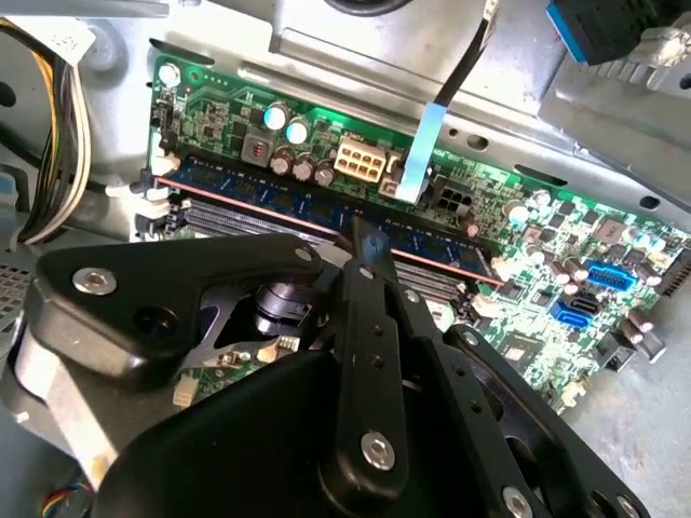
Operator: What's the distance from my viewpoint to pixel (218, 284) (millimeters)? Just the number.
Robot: 87
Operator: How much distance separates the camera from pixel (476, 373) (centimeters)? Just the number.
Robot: 10.8
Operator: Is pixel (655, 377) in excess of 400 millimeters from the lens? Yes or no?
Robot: No
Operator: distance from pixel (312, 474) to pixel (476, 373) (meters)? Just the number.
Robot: 0.059
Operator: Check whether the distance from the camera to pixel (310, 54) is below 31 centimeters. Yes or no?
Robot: Yes
